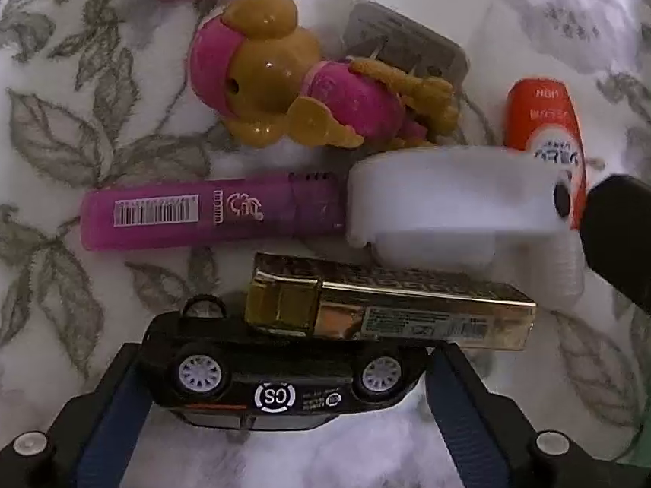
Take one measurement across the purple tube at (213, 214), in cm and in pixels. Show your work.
Physical size ≈ 1.8 cm
Edges: (211, 181), (215, 243)
Apparent size = √((215 − 211)² + (243 − 181)²) = 62 px
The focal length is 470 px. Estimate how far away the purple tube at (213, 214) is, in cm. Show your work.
Distance = focal length × physical size / apparent size = 470 × 1.8 / 62 = 13.6 cm
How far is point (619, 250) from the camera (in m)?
0.07
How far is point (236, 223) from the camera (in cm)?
13.4
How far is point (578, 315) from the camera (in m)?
0.14
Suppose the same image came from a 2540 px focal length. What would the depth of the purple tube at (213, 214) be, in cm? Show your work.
Distance = focal length × physical size / apparent size = 2540 × 1.8 / 62 = 73.7 cm
